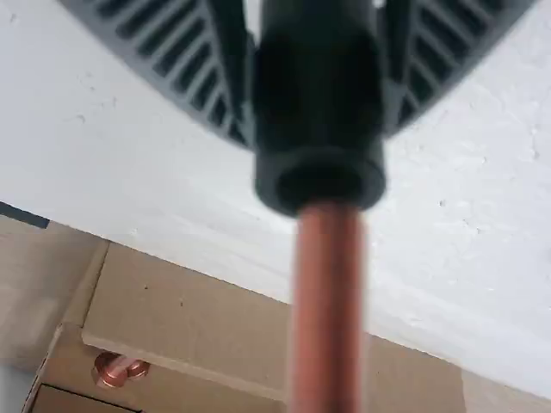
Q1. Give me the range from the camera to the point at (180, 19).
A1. Roughly 2.0 inches.

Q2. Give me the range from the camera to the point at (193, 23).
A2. Roughly 2.1 inches.

